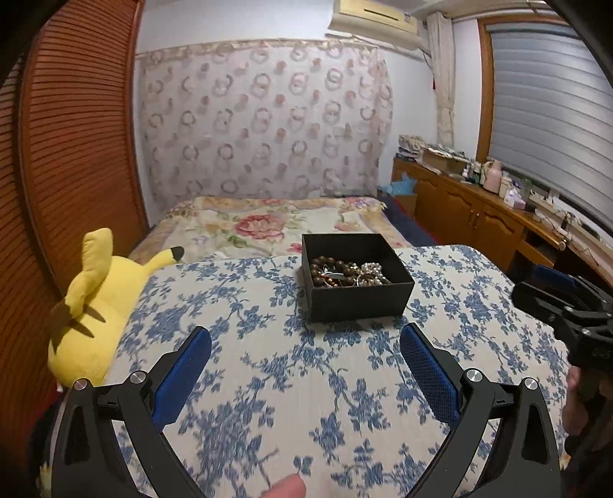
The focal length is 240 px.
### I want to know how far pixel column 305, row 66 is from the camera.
151.7 cm.

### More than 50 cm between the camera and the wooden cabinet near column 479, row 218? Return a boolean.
True

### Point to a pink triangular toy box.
Not in frame.

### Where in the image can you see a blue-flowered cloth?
column 245, row 368

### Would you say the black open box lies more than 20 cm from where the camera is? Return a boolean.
True

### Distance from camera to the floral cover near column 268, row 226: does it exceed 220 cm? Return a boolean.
False

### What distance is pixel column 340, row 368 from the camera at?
23.0 cm.

